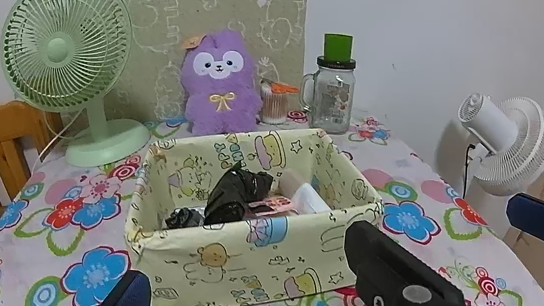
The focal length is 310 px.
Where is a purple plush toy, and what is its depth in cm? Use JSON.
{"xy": [223, 101], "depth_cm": 51.7}
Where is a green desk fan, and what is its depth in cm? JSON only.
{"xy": [67, 30], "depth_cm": 31.0}
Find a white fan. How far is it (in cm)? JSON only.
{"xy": [516, 135], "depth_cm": 61.0}
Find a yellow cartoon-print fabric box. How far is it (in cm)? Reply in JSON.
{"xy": [265, 259], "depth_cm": 22.5}
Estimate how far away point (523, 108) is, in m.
0.61
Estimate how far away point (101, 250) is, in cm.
30.9
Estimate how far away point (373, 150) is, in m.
0.53
